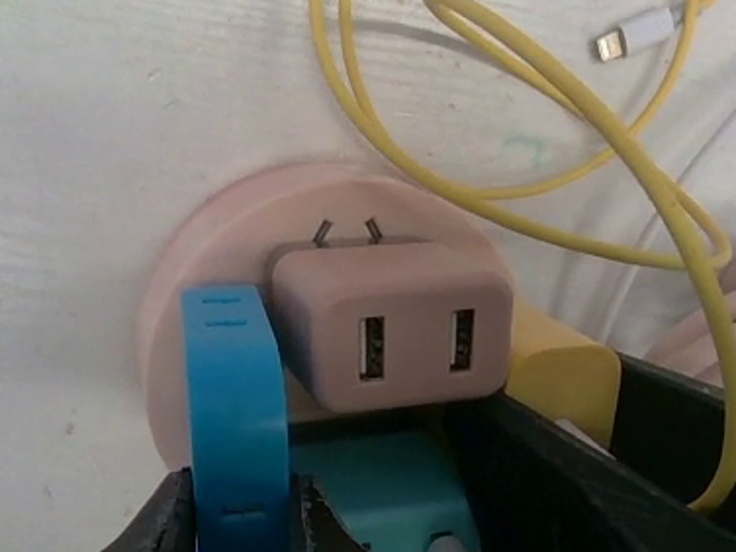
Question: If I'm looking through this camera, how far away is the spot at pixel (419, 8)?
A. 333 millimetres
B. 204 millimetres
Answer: B

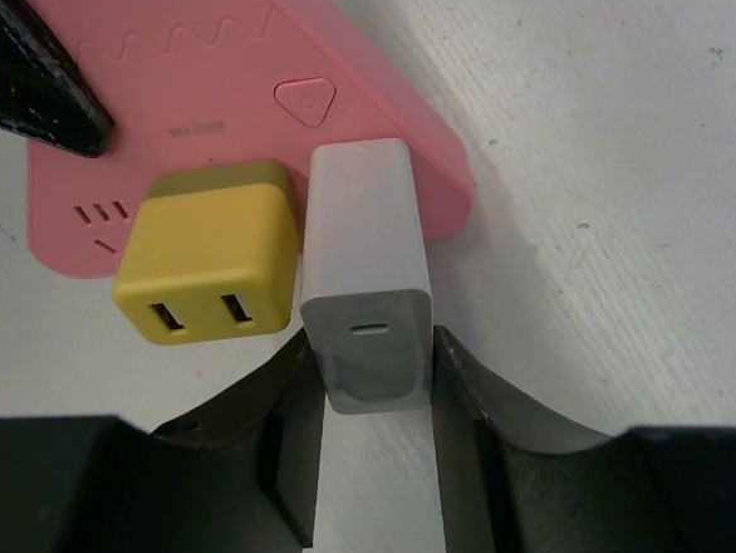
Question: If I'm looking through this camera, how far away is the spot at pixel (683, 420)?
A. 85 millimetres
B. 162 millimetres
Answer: B

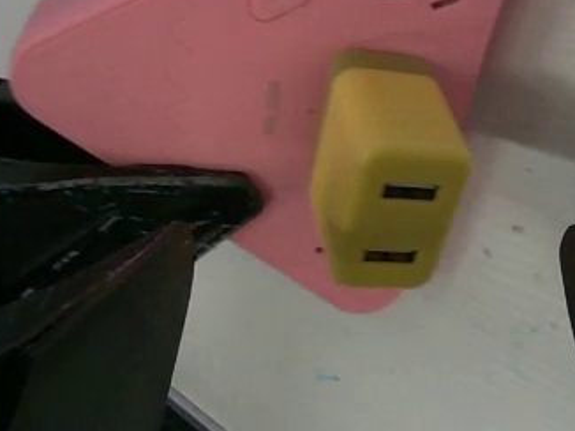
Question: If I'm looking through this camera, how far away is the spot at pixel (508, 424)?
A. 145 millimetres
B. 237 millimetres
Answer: B

